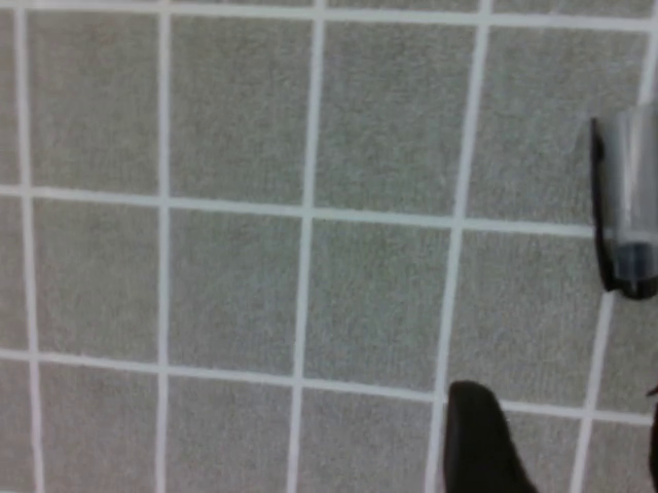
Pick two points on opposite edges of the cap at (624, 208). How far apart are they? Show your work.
Physical span ≈ 4.5 cm
Edge pixels: (624, 109), (624, 295)
Apparent span = 295 − 109 = 186 px
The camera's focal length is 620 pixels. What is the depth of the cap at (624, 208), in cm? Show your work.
Depth = focal length × physical span ÷ apparent span = 620 × 4.5 ÷ 186 = 15.0 cm
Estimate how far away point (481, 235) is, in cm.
15.9
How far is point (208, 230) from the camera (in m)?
0.167
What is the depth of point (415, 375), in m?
0.169
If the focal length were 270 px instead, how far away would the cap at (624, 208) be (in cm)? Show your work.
Depth = focal length × physical span ÷ apparent span = 270 × 4.5 ÷ 186 = 6.5 cm
